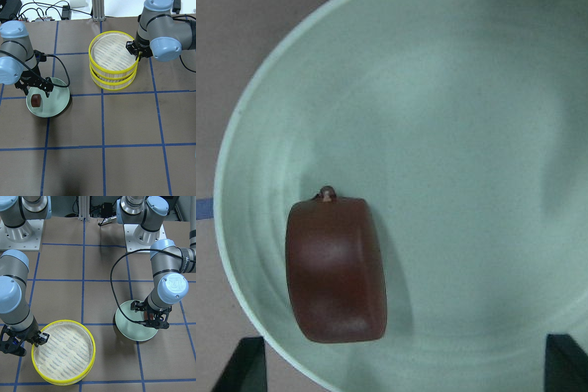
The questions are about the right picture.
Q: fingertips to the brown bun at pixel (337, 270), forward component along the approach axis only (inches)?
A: 0.5
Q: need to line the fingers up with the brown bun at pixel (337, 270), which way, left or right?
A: left
